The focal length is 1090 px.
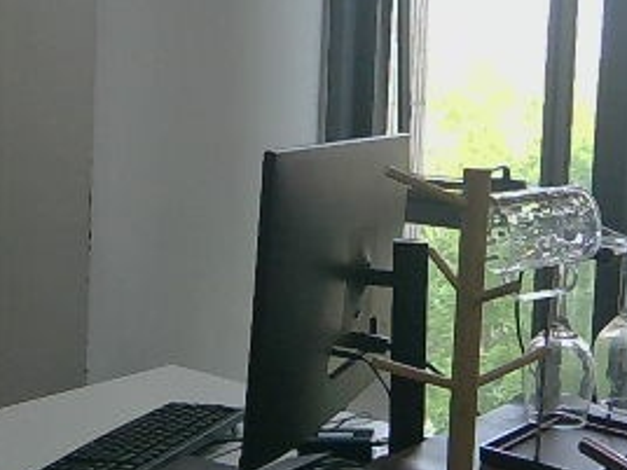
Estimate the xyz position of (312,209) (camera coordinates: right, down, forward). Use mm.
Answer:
(-2, -27, 1143)

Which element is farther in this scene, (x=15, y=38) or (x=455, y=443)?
(x=15, y=38)

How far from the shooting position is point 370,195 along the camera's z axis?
52.46 inches

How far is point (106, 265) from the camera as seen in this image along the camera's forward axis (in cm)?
256.6

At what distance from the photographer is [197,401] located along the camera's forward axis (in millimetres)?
1736

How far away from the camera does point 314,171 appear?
44.97 inches

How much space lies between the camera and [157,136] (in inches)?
105.32

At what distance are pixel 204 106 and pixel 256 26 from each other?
31.1cm

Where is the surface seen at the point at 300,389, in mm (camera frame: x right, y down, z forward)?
(-14, 163, 1166)

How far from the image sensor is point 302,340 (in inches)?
45.48

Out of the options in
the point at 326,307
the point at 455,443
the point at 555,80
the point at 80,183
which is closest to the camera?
the point at 455,443

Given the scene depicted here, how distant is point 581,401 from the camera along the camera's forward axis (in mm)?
1308

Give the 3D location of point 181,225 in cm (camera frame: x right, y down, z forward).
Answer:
(-34.0, -2.4, 278.5)

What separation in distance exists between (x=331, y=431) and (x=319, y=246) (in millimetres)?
434

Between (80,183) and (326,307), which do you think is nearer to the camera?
(326,307)

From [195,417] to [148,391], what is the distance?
0.23m

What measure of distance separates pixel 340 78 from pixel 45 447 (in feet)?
6.51

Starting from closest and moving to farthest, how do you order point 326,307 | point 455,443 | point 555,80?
point 455,443, point 326,307, point 555,80

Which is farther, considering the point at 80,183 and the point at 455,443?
the point at 80,183

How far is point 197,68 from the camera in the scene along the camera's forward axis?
2.78 meters

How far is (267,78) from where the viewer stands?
303.9 cm

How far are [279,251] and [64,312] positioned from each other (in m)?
1.60

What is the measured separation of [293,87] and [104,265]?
2.927 feet
